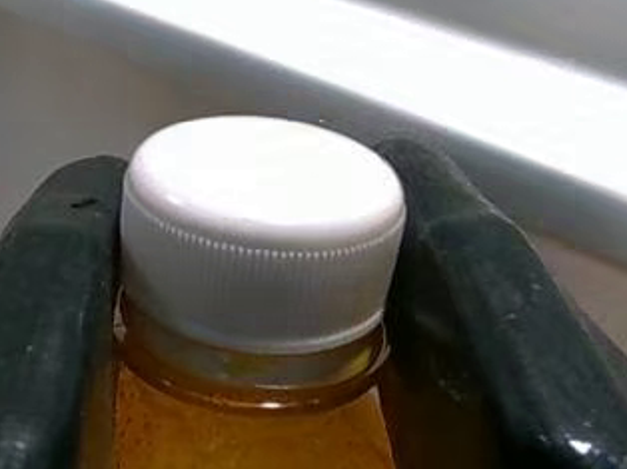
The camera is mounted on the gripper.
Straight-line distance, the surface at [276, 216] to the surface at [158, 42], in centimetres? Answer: Around 7.0 cm.
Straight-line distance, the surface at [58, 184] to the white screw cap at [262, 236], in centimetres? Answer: Around 2.7 cm.
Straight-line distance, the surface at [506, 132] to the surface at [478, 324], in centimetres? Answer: Around 5.3 cm.
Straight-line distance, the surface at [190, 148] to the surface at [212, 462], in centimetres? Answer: Around 3.2 cm.
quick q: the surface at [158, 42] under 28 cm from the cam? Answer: Yes
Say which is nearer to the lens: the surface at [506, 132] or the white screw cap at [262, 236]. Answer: It's the white screw cap at [262, 236].
